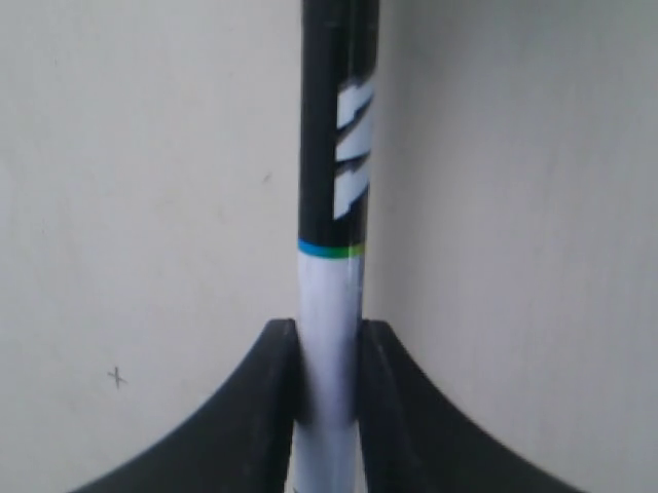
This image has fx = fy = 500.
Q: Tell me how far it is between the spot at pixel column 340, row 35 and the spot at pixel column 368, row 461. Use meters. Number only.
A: 0.078
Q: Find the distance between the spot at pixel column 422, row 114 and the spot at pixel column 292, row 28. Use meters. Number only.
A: 0.037
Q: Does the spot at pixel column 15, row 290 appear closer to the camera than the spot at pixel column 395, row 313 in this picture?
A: no
